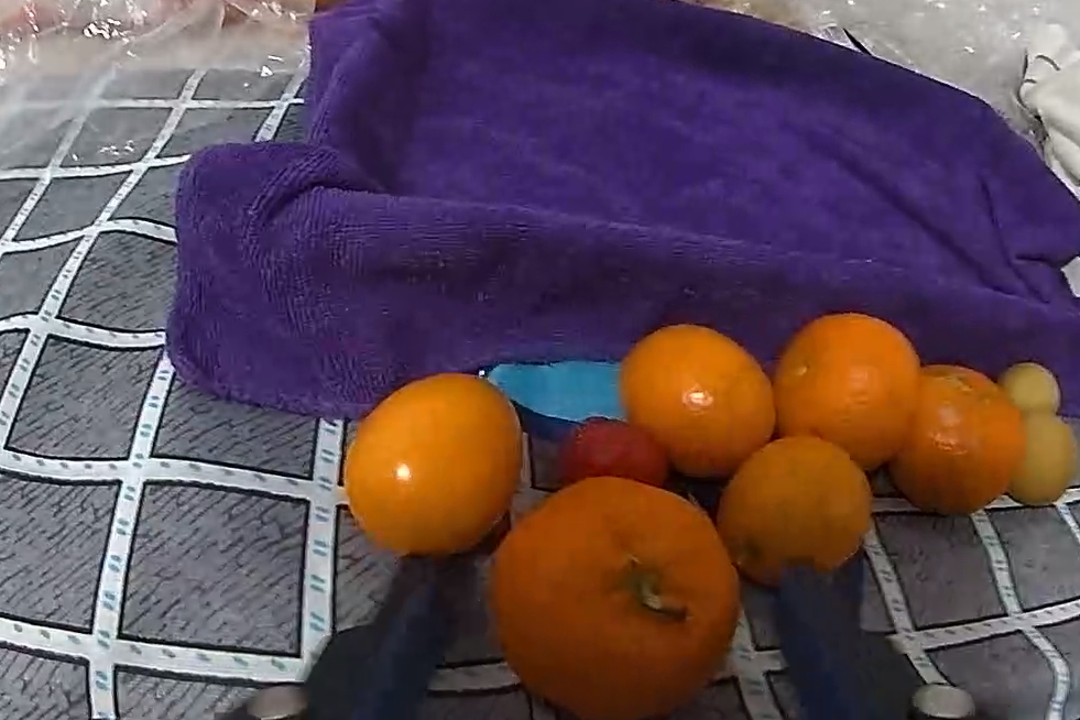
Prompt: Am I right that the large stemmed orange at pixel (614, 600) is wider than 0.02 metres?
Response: Yep.

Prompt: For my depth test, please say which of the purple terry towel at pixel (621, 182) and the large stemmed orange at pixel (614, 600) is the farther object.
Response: The purple terry towel.

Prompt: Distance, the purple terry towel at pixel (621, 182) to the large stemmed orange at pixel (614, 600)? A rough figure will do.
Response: About 0.16 metres.

